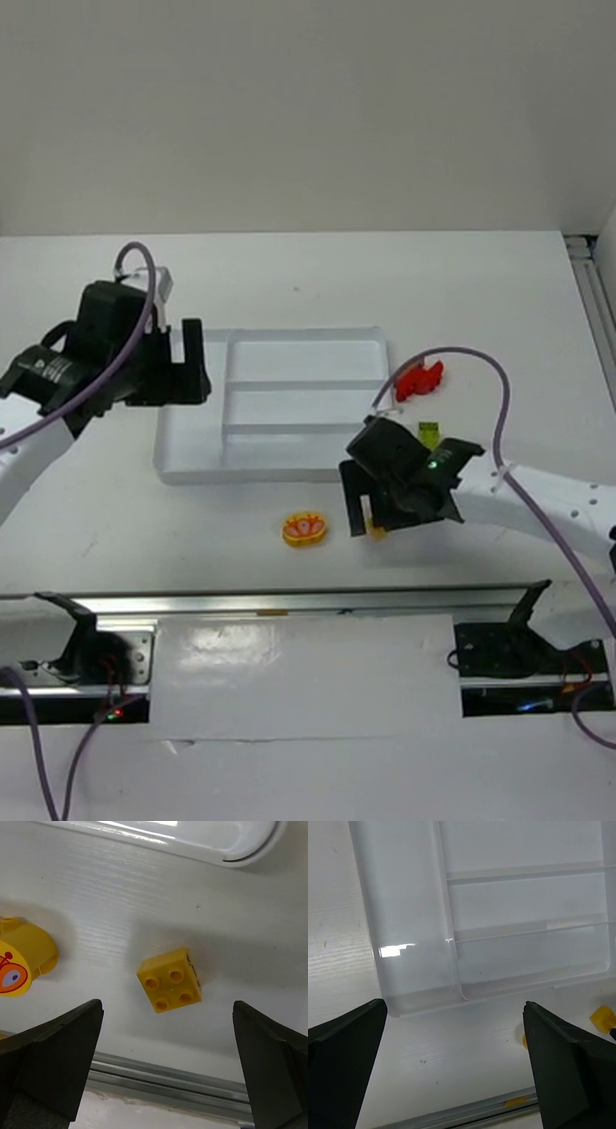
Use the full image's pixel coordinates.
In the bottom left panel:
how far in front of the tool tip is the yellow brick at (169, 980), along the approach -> It's 12 mm.
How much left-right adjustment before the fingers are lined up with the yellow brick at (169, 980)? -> From here, 2 mm right.
